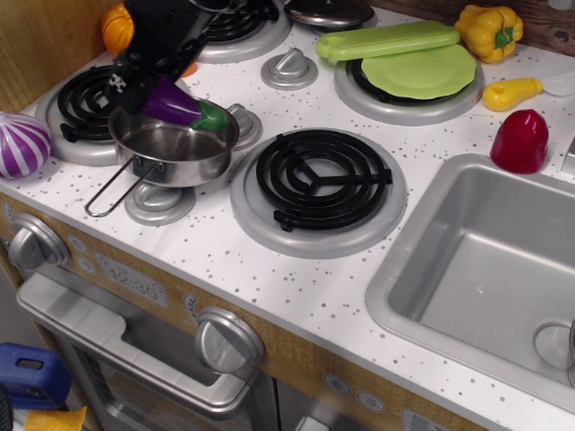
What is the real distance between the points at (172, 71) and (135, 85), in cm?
6.9
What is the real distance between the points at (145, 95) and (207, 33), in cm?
7.3
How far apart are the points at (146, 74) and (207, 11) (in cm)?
6.0
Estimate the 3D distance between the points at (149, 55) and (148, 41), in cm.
1.1
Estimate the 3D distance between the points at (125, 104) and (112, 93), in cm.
1.2
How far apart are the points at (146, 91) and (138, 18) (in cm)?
4.7
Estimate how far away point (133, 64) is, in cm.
39.8
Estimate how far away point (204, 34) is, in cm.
46.6
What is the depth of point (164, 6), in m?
0.408
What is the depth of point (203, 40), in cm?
46.5
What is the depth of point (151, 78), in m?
0.420
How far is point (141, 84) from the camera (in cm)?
42.3
